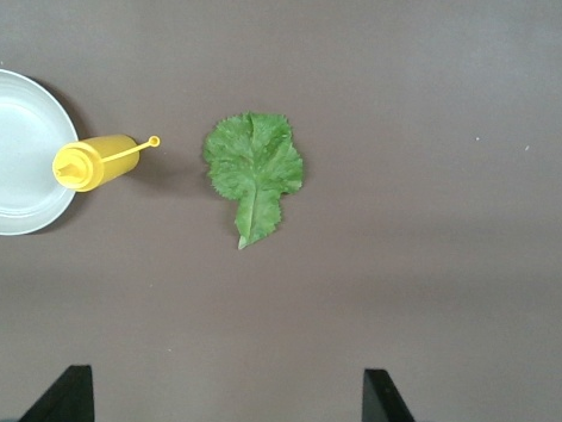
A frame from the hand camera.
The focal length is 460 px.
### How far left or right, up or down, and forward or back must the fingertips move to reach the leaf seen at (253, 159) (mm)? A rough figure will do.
right by 3 millimetres / up by 77 millimetres / forward by 403 millimetres

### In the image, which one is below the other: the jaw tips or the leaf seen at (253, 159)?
the jaw tips

